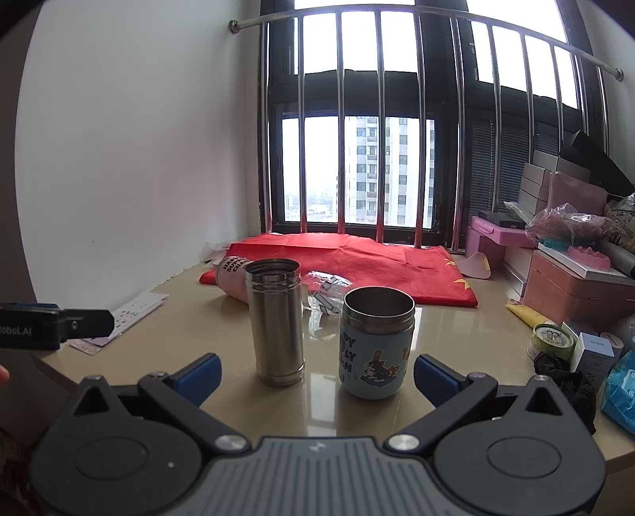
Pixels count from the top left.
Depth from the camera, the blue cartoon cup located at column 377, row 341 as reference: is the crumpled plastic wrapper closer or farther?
farther

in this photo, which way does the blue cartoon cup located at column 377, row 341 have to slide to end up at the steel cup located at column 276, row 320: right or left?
left

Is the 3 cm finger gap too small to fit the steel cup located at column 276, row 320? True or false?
True

